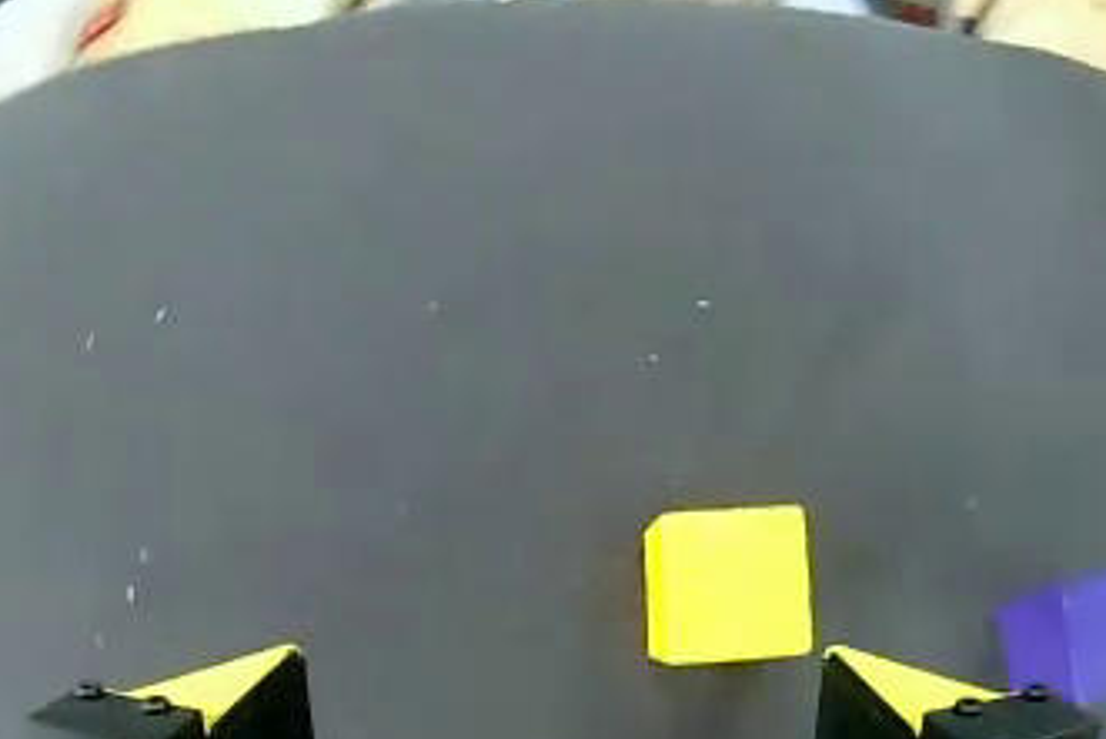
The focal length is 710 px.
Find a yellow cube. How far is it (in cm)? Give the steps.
Pixel: (726, 583)
Opposite edges: (723, 509), (732, 659)
Size in pixels = √((732 - 723)² + (659 - 509)²) = 150 px
True size ≈ 3.0 cm
Distance from the camera = focal length × true size / size in pixels = 710 × 3.0 / 150 = 14.2 cm
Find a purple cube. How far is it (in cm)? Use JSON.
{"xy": [1077, 637], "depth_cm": 13.3}
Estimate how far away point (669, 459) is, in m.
0.17
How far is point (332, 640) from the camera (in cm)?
15.4
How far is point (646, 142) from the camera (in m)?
0.20
